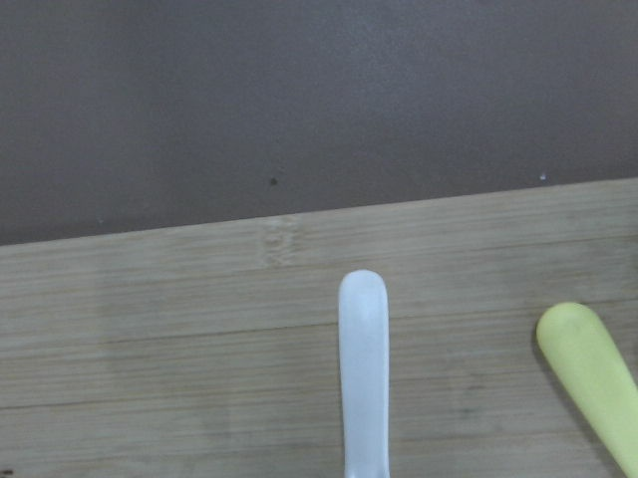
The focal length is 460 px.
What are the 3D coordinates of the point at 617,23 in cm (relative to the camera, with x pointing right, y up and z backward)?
(11.5, 8.3, -17.7)

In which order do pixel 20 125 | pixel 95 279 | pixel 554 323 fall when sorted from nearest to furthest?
1. pixel 554 323
2. pixel 95 279
3. pixel 20 125

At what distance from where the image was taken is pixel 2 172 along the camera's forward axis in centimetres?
19.7

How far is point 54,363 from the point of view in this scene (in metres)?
0.177

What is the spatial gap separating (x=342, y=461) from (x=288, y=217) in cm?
9.2

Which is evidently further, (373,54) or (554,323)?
(373,54)

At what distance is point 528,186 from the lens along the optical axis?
0.180 meters

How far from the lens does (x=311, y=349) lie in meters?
0.169

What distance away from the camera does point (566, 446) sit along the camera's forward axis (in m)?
0.162

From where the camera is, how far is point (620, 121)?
0.177 metres

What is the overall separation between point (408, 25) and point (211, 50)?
0.080m

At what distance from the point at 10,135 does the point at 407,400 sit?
0.196m

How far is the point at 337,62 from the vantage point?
0.611 ft

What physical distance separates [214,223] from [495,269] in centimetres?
10.4

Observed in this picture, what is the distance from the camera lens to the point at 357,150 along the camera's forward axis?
0.186 meters

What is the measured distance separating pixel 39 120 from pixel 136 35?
0.055 metres

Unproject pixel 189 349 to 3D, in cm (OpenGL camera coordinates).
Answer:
(-4.9, -4.2, -17.3)

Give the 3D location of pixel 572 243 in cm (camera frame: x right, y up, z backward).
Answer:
(8.9, -0.2, -16.2)

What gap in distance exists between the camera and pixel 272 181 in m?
0.188

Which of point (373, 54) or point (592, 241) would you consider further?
point (373, 54)

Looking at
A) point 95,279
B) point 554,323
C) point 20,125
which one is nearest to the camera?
point 554,323

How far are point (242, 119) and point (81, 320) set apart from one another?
10.1 centimetres

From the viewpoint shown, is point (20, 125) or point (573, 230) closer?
point (573, 230)
